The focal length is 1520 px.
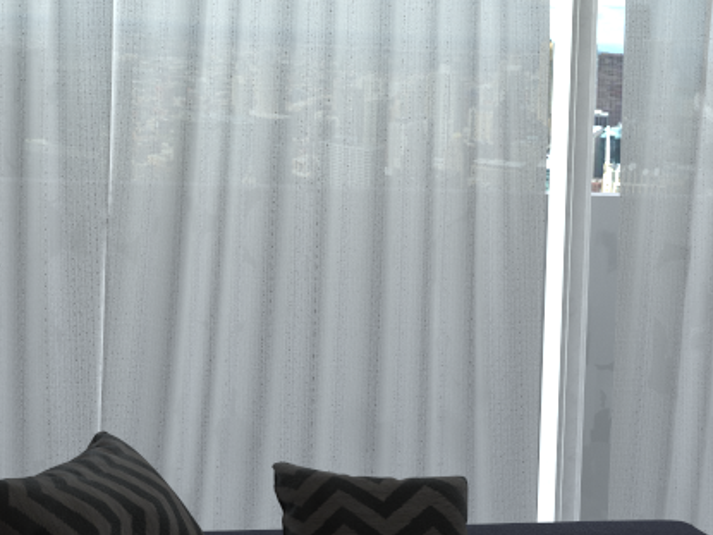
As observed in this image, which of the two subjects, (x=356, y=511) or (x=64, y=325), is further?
(x=64, y=325)

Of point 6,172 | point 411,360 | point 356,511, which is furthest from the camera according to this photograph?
point 411,360

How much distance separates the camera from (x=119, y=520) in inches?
107

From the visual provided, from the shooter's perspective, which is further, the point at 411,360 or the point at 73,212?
the point at 411,360

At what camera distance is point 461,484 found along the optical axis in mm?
3196

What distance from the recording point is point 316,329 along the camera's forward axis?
3.75 metres

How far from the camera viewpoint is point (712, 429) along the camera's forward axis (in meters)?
4.04

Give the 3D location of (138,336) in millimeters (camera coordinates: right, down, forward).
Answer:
(-530, 165, 3691)

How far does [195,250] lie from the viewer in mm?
3708

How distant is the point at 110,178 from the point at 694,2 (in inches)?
60.5

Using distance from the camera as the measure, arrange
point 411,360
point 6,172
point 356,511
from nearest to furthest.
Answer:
point 356,511, point 6,172, point 411,360

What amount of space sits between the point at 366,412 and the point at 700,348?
2.94 feet

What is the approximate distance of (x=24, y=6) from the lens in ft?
11.4

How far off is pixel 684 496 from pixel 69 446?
158cm

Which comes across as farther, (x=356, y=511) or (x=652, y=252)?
(x=652, y=252)

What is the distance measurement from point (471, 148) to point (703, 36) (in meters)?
0.66

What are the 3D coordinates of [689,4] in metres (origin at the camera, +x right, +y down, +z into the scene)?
(0.85, -0.67, 3.85)

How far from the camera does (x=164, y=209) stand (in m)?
3.64

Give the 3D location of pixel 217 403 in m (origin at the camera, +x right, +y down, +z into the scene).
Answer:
(-0.34, 0.33, 3.74)

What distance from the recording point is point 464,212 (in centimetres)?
380

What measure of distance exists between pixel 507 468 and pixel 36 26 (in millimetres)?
1618

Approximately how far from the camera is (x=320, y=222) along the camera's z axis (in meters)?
3.73

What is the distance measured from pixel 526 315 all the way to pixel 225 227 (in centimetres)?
81
